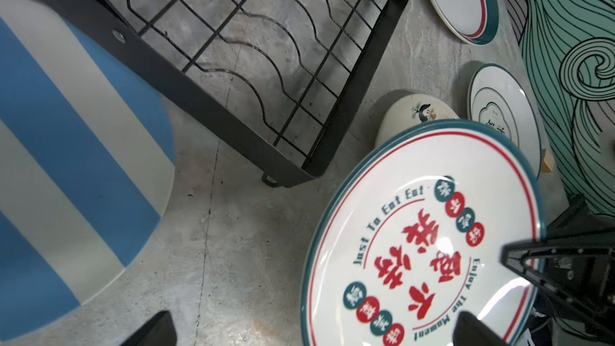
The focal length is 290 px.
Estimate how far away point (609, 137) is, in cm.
21.1
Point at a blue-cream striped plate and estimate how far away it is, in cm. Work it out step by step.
Pixel: (18, 160)
Edges: (40, 3), (40, 327)
Apparent size = 327 - 3 = 324 px
Real size ~ 19.6 cm
Depth = focal length * real size / apparent size = 290 * 19.6 / 324 = 17.5 cm
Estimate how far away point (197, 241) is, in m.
0.230
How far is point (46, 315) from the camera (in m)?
0.173
